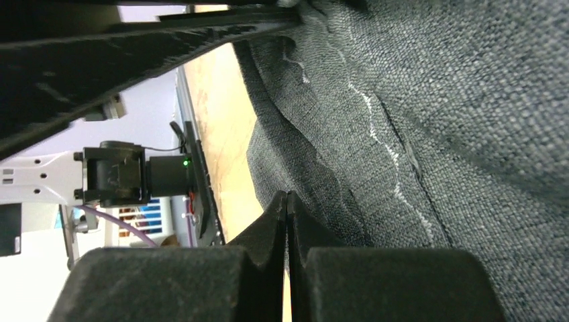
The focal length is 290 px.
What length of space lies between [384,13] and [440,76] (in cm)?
3.0

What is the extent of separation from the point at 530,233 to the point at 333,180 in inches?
2.69

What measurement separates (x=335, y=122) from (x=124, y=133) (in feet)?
2.326

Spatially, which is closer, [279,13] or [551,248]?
[551,248]

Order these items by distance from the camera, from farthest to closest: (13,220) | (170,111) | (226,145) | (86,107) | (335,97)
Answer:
(13,220) > (170,111) > (226,145) > (335,97) > (86,107)

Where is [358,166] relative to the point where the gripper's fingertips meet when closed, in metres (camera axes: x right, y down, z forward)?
(0.026, -0.015, -0.046)

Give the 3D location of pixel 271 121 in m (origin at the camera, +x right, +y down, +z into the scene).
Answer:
(-0.009, -0.022, 0.147)

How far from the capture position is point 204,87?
0.400m

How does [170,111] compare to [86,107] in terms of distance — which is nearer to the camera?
[86,107]

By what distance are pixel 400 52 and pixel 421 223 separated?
49 mm

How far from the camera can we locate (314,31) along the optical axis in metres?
0.119

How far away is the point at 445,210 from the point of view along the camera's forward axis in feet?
0.255

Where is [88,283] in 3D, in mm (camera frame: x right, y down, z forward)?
(-22, 13, 32)

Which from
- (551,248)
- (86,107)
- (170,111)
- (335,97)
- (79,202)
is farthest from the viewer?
(170,111)

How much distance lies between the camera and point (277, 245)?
79 millimetres

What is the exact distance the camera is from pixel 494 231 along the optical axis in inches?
2.64

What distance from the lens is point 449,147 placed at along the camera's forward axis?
74 millimetres

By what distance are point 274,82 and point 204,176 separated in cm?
29.5

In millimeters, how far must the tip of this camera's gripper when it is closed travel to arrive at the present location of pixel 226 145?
173

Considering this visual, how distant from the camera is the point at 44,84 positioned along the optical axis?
70 millimetres

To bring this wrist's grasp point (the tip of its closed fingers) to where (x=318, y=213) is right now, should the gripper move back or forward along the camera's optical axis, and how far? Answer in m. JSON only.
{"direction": "back", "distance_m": 0.025}

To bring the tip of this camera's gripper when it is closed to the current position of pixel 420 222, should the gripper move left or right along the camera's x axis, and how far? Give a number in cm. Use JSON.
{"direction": "right", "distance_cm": 4.0}

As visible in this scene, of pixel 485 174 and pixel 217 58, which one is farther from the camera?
pixel 217 58

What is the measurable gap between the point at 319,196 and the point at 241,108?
151mm

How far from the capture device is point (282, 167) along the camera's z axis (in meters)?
0.145

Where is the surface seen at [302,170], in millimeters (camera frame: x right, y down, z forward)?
(6, 2, 135)

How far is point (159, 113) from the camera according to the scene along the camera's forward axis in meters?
0.690
